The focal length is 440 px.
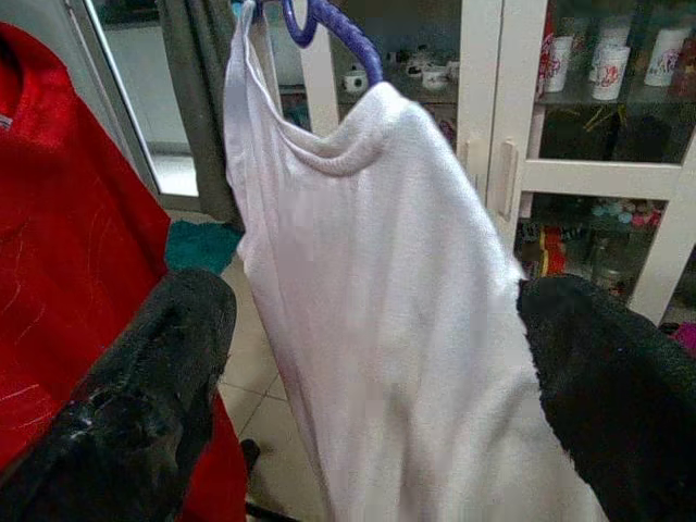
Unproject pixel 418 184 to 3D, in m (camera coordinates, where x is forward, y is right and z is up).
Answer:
(0.159, 0.025, 0.026)

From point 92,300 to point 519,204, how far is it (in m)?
0.76

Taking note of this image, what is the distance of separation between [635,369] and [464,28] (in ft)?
2.54

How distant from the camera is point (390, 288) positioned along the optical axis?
18.7 centimetres

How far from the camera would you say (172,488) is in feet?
0.21

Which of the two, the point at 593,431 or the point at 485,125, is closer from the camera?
the point at 593,431

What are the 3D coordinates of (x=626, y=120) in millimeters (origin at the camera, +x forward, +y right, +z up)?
(752, 478, 232)

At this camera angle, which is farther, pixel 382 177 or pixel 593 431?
pixel 382 177

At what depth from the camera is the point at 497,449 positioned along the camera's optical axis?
0.474 ft

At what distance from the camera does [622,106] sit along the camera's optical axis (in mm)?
746

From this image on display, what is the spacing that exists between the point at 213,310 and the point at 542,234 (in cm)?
102.1

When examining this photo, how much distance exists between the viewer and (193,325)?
7.8 centimetres

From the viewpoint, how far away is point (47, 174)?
299 mm

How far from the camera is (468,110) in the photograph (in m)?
0.79

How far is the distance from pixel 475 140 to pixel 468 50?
0.510 ft

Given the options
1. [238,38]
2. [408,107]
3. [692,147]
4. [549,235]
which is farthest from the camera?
[549,235]

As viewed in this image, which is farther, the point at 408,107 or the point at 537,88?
the point at 537,88

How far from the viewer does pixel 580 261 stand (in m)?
1.02

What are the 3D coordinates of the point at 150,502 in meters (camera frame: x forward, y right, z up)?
(0.060, -0.027, -0.034)

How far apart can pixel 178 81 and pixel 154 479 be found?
4.611 ft

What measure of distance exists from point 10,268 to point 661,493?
321mm

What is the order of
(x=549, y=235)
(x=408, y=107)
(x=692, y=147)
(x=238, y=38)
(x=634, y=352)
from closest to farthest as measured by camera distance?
(x=634, y=352) → (x=408, y=107) → (x=238, y=38) → (x=692, y=147) → (x=549, y=235)

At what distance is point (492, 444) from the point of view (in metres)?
0.14
